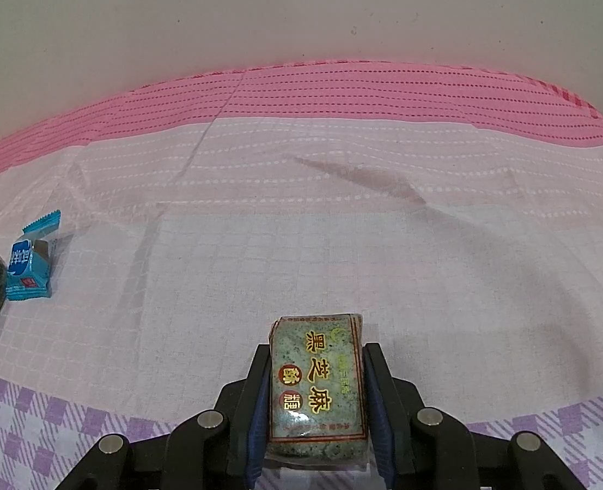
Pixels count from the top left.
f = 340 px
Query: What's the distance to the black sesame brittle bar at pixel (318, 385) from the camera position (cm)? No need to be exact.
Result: About 10 centimetres.
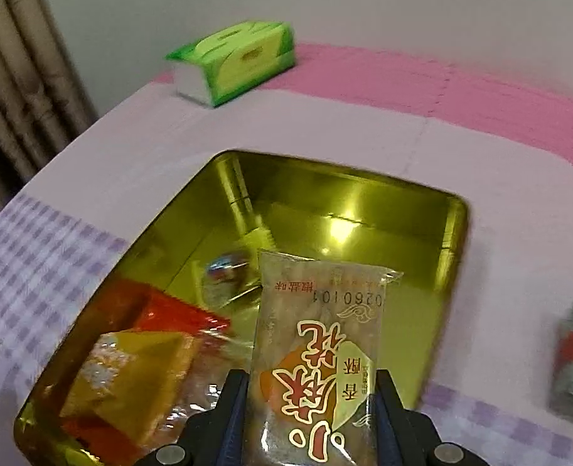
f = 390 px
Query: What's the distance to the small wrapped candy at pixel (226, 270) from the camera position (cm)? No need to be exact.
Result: About 23 centimetres.
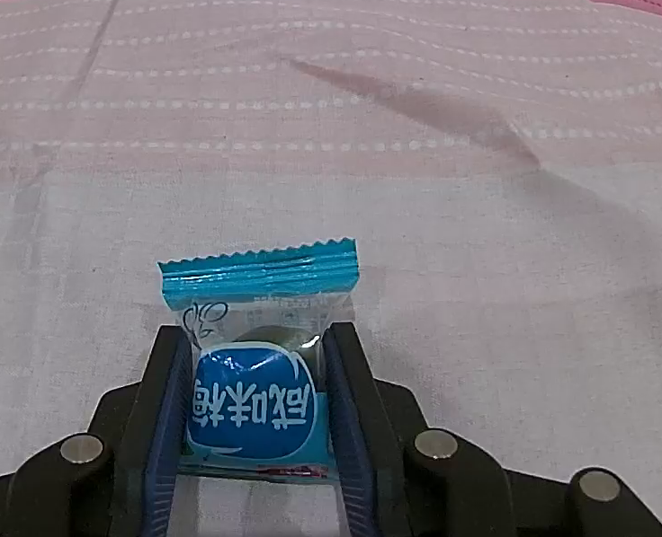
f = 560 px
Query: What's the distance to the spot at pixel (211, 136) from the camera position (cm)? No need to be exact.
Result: About 16 centimetres.
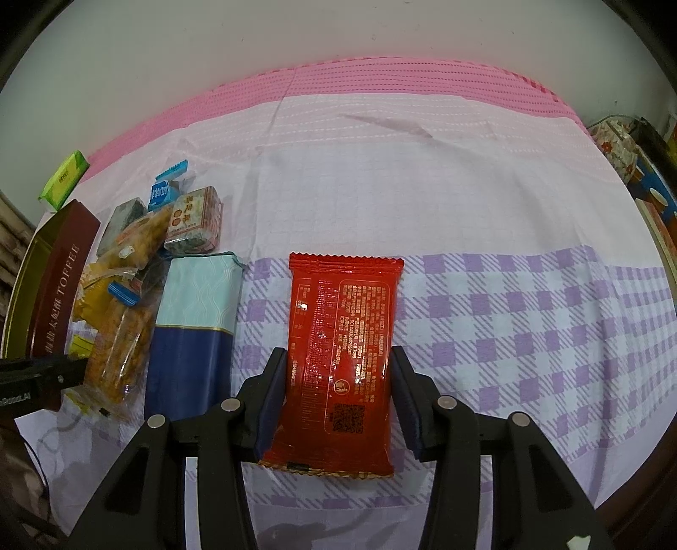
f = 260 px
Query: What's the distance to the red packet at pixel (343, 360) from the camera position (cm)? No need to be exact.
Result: About 10 centimetres.
